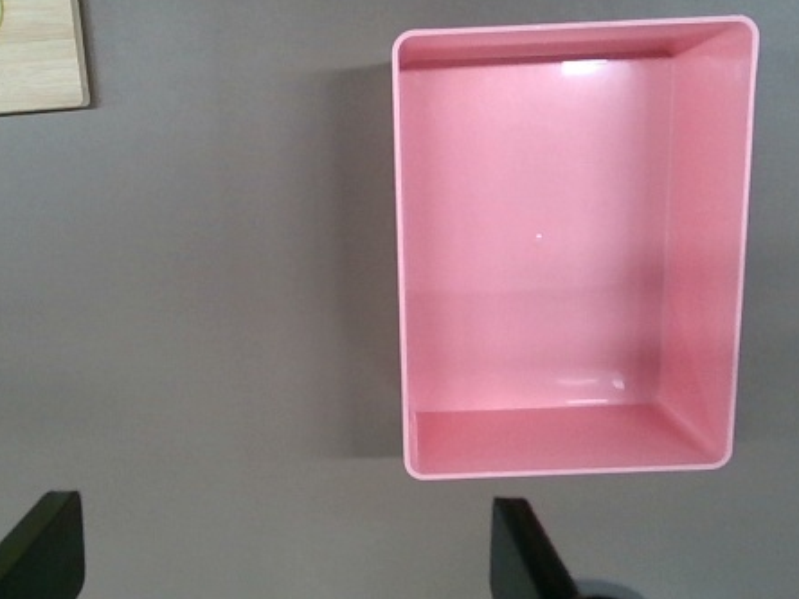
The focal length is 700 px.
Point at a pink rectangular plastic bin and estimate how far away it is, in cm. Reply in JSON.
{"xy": [573, 159], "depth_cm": 57.0}
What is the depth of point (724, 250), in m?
0.498
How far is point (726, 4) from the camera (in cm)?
54.5
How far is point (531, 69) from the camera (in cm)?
55.7
